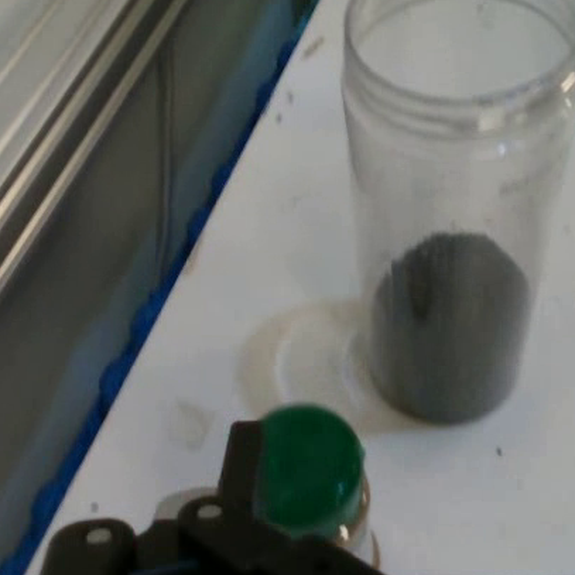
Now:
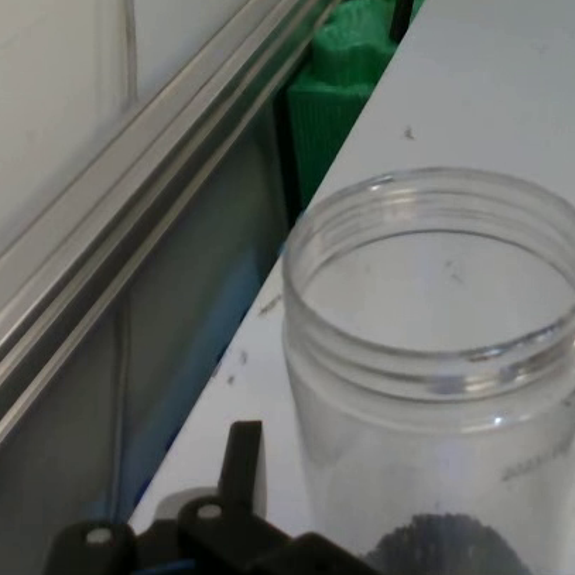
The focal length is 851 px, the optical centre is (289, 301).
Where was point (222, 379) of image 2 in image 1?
[271, 117]
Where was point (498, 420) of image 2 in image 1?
[500, 151]
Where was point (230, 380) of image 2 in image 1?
[278, 119]
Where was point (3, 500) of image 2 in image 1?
[72, 225]
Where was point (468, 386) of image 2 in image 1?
[480, 125]
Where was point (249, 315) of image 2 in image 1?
[293, 57]
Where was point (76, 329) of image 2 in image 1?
[131, 70]
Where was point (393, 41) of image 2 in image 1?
out of view
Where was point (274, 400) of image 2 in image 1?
[317, 138]
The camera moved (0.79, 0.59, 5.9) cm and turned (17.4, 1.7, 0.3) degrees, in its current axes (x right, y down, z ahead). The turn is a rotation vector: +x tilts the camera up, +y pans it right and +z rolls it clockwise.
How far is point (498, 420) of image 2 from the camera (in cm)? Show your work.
In image 1: (500, 151)
Lens distortion: small
Corrected for the turn = (500, 151) rotated by (-17.4, -1.7, -0.3) degrees = (472, 411)
Parallax in x = 472 - 498 = -26 px
Pixels from centre = 472 - 289 = 183 px
Depth = (focal length · move right - pixels from centre · move ahead) / parallax = (851 · 0.79 - 183 · 5.9) / (-26) = (672.29 - 1079.7) / (-26) = -407.41 / (-26) = 15.7 cm
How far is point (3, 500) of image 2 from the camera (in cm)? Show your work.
In image 1: (72, 225)
Lens distortion: small
Corrected for the turn = (72, 225) rotated by (-17.4, -1.7, -0.3) degrees = (40, 488)
Parallax in x = 40 - 3 = 37 px
Pixels from centre = 40 - 289 = -249 px
Depth = (focal length · move right - pixels from centre · move ahead) / parallax = (851 · 0.79 - (-249) · 5.9) / 37 = (672.29 - (-1469.1)) / 37 = 2141.39 / 37 = 57.9 cm
